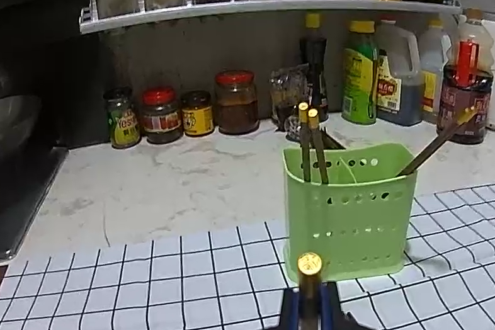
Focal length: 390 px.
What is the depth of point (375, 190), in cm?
39.0
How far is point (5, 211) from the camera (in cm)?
54.2
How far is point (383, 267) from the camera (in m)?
0.45
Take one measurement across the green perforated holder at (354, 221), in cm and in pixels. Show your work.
Real size ≈ 15.1 cm
Opposite edges: (349, 149), (351, 277)
Size in pixels = √((351 − 349)² + (277 − 149)²) = 128 px
